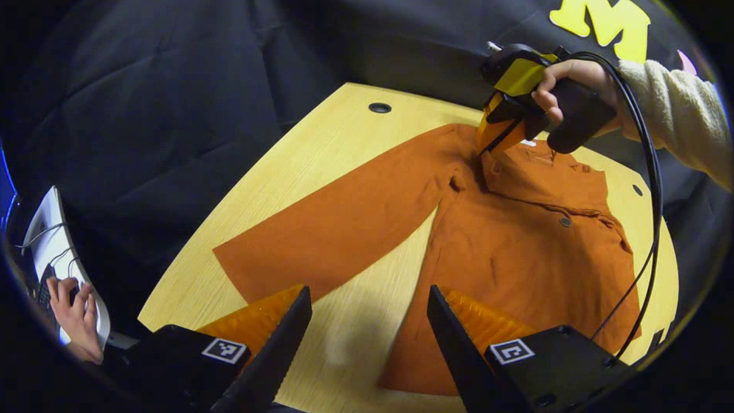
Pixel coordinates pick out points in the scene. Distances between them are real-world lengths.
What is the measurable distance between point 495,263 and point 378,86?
59.4cm

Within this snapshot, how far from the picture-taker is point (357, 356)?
19.6 cm

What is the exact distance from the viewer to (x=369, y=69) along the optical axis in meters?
0.570

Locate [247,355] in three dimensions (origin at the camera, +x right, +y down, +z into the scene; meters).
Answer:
(-0.045, 0.065, 0.070)

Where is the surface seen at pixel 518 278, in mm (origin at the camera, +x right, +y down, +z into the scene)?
(189, 106, 258)

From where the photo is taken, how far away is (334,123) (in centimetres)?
47.8

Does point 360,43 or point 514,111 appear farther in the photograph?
point 360,43

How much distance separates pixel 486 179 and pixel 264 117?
1.918ft

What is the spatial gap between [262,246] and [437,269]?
20.3 centimetres

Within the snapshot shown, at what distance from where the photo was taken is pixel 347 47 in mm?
511

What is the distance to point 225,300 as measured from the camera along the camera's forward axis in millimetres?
216

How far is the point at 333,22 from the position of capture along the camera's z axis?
1.445 feet

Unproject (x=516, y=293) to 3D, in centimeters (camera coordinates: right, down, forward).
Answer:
(17.8, 12.3, 24.3)

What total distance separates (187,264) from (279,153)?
0.254 metres

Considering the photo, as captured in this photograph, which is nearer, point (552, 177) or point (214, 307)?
point (214, 307)

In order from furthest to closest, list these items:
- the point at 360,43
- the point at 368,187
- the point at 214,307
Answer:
the point at 360,43 → the point at 368,187 → the point at 214,307

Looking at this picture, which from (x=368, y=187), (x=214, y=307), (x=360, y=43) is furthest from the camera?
(x=360, y=43)

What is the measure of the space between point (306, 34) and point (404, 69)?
0.282 meters

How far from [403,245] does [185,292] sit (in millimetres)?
270

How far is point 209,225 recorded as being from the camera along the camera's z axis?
0.279 meters

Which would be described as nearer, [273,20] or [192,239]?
[192,239]

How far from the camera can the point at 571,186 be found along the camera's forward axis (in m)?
0.386

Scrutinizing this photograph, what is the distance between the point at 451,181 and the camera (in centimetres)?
36.8
